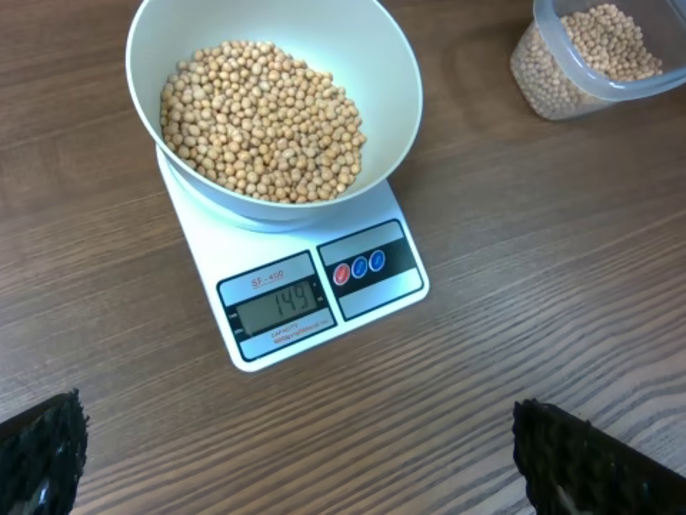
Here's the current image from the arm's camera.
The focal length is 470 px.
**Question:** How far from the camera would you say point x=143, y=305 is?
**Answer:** 298 mm

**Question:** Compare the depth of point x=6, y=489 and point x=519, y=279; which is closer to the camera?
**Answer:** point x=6, y=489

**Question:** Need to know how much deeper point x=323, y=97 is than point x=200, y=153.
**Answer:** 52 mm

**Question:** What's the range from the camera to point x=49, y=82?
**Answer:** 322 mm

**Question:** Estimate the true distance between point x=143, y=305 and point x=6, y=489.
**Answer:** 242 mm

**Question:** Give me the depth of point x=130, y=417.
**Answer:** 278 mm

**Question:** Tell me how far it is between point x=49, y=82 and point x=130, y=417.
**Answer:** 245 mm

